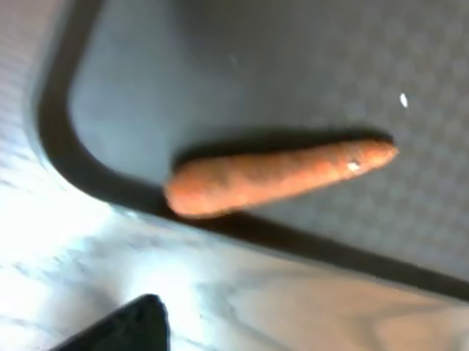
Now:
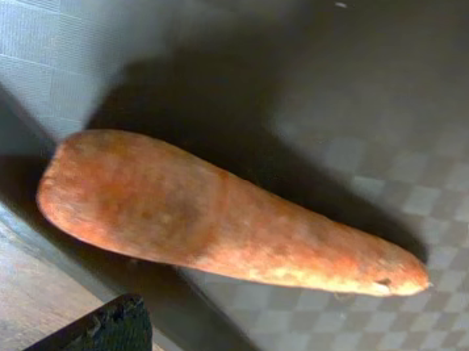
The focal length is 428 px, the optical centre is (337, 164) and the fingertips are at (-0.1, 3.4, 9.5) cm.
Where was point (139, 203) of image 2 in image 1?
[203, 189]
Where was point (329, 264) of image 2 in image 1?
[312, 170]
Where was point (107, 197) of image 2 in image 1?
[191, 194]
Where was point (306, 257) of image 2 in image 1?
[296, 173]
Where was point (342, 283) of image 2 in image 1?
[328, 175]
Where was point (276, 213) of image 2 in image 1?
[266, 160]
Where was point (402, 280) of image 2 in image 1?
[367, 156]
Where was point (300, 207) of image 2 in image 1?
[280, 150]
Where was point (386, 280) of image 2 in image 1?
[354, 161]
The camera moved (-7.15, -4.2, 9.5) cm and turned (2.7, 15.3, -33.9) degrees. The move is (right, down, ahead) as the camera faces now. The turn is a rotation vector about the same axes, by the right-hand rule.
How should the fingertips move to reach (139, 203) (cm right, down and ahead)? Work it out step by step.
Match in image 1: (203, 189)
Lens distortion: small
Without the rotation = (203, 189) rotated by (-2.7, -15.3, 33.9) degrees = (74, 87)
Disparity in y = 87 - 203 = -116 px
Pixels from centre = 87 - 164 = -77 px
Depth = (focal length * move down - pixels from centre * move ahead) / disparity = (428 * (-4.2) - (-77) * 9.5) / (-116) = (-1797.6 - (-731.5)) / (-116) = -1066.1 / (-116) = 9.2 cm
Right of the camera = (x - centre x) * depth / focal length = (139 - 337) * 9.2 / 428 = -4.3 cm
Down from the camera = (y - centre y) * depth / focal length = (203 - 164) * 9.2 / 428 = 0.8 cm
Offset = (right, down, depth) - fingertips = (-4.3, 0.8, 9.2) - (-0.1, 3.4, 9.5) = (-4.2, -2.6, -0.3) cm
Between the fingers? no
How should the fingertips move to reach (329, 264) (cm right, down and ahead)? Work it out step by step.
Match in image 1: (312, 170)
Lens distortion: small
Without the rotation = (312, 170) rotated by (-2.7, -15.3, 33.9) degrees = (194, 140)
Disparity in x = 194 - 329 = -135 px
Pixels from centre = 194 - 337 = -143 px
Depth = (focal length * move right - pixels from centre * move ahead) / disparity = (428 * (-7.15) - (-143) * 9.5) / (-135) = (-3060.2 - (-1358.5)) / (-135) = -1701.7 / (-135) = 12.6 cm
Right of the camera = (x - centre x) * depth / focal length = (329 - 337) * 12.6 / 428 = -0.2 cm
Down from the camera = (y - centre y) * depth / focal length = (264 - 164) * 12.6 / 428 = 2.9 cm
Offset = (right, down, depth) - fingertips = (-0.2, 2.9, 12.6) - (-0.1, 3.4, 9.5) = (-0.1, -0.5, 3.1) cm
Between the fingers? no
